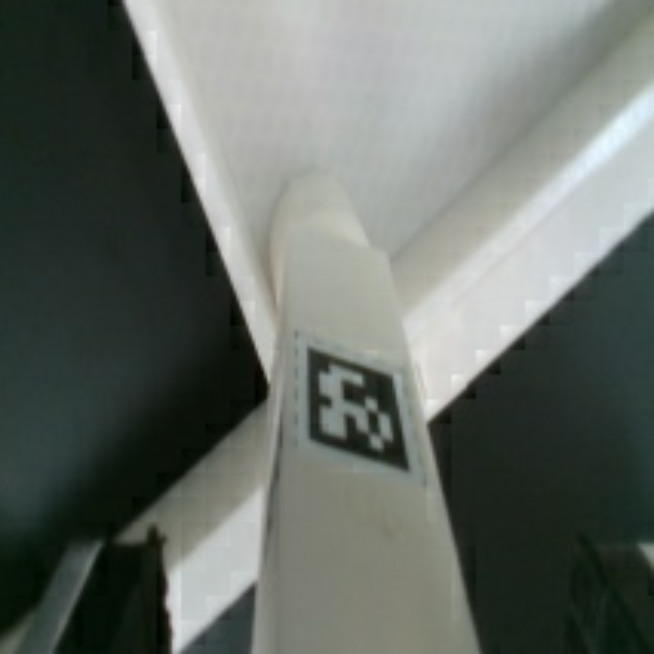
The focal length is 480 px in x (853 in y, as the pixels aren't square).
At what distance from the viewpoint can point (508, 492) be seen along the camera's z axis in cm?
24.0

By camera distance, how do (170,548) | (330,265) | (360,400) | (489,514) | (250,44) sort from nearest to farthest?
(360,400)
(330,265)
(250,44)
(170,548)
(489,514)

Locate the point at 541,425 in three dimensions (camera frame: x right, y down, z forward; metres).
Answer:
(0.103, 0.027, 0.233)

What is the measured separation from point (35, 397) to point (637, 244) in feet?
0.826

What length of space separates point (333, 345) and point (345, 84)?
0.253 feet

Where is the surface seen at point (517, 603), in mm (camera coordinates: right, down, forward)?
(103, 84, 262)

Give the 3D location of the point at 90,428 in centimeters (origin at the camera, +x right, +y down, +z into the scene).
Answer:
(-9.0, 2.2, 18.6)

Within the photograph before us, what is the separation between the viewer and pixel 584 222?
7.03 inches

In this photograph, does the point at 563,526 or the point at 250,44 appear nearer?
the point at 250,44

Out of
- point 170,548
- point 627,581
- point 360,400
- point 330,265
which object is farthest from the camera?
point 170,548

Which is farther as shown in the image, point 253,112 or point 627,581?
point 253,112

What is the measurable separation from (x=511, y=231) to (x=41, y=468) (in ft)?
0.599

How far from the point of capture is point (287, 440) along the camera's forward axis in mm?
90

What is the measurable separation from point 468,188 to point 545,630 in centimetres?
16.4

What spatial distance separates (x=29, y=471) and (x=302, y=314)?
130 mm

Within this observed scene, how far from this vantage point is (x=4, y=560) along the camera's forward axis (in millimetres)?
193

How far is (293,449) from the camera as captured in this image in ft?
0.284

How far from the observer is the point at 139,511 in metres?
0.200

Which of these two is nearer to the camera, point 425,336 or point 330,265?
point 330,265

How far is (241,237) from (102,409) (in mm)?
74

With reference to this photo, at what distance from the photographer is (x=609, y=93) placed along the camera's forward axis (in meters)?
0.182

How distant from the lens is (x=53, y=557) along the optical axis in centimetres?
19.7

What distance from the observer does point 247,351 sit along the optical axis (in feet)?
0.628
